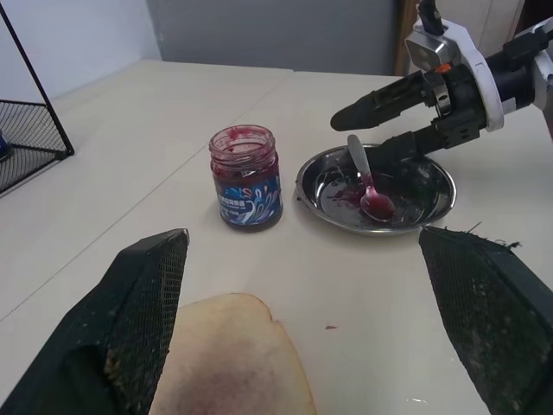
**Question:** How much farther away does the spot at [352, 377] sit than the spot at [455, 339]? Reply in plain English.
**Answer:** Estimated 117 millimetres.

**Question:** I'm trying to figure out how much farther back the spot at [64, 280] is than the spot at [211, 355]. Any idea? Reply in plain English.
**Answer:** My estimate is 73 millimetres.

**Question:** I'd like the distance from the camera to the spot at [130, 215]. Reply in plain English.
**Answer:** 336 millimetres or so.

**Question:** Let me know the depth of the spot at [340, 314]. Reply in plain English.
**Answer:** Around 232 millimetres.

**Question:** distance camera the spot at [435, 225]
Reply in plain English.
**Answer:** Its depth is about 291 millimetres.

